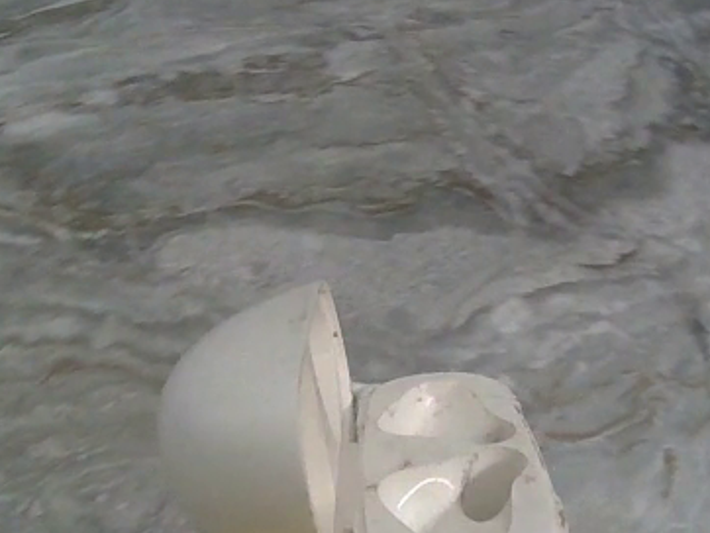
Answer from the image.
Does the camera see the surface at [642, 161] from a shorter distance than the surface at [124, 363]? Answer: nope
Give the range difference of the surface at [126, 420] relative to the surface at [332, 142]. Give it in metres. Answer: -0.133 metres
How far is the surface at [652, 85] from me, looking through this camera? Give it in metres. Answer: 0.509 metres
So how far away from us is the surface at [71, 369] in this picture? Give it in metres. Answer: 0.280 metres
